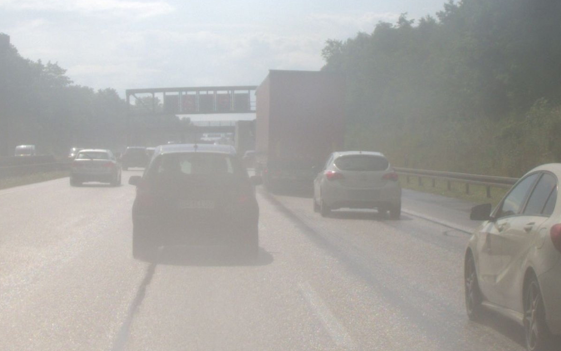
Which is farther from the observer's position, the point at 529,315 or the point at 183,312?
the point at 183,312

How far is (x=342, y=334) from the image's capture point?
1336cm

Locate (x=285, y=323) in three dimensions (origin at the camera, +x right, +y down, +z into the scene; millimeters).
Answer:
(43, 1287, 14138)

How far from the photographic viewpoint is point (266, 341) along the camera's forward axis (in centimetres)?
1283

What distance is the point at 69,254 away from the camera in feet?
75.2

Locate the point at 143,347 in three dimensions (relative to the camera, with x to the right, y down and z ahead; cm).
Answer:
(-104, 130, 1222)

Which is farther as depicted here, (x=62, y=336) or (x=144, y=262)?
(x=144, y=262)

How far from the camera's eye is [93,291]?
17.1 meters

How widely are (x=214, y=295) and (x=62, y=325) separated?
128 inches

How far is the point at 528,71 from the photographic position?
78.2m

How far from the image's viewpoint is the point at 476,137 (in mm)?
79936

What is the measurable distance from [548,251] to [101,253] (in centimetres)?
1236

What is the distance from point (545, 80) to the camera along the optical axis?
72.4 metres

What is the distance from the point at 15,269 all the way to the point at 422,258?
590 centimetres

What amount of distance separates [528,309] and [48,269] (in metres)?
9.02

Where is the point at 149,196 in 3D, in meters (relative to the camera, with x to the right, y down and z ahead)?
(-1.73, 0.28, 21.33)

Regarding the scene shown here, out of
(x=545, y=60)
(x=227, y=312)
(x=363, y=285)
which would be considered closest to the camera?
(x=227, y=312)

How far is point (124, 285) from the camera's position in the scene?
17.9 meters

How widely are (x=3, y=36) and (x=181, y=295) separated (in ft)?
195

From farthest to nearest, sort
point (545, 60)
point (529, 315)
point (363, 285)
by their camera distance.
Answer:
1. point (545, 60)
2. point (363, 285)
3. point (529, 315)

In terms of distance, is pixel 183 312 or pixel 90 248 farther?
pixel 90 248

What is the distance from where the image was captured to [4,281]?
18.2m

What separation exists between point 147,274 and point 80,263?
72.1 inches
